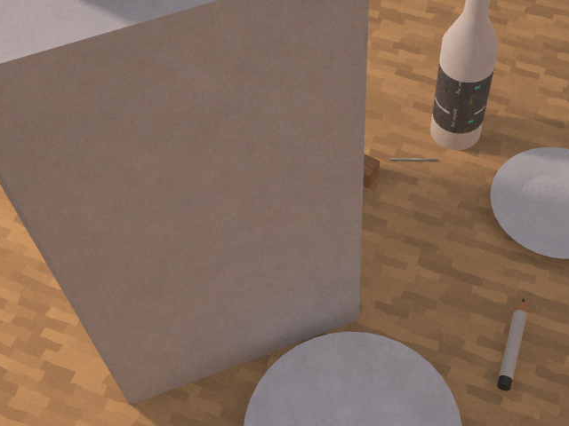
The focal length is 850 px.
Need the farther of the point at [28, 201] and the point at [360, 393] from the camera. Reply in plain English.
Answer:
Of the point at [28, 201] and the point at [360, 393], the one with the larger depth is the point at [360, 393].
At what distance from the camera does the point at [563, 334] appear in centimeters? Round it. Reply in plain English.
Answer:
The picture puts the point at [563, 334] at a depth of 109 cm.
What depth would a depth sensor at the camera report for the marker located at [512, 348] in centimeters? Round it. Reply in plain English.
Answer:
The camera depth at the marker located at [512, 348] is 107 cm.
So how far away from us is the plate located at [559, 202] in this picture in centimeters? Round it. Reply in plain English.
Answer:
The distance from the camera to the plate located at [559, 202] is 120 cm.
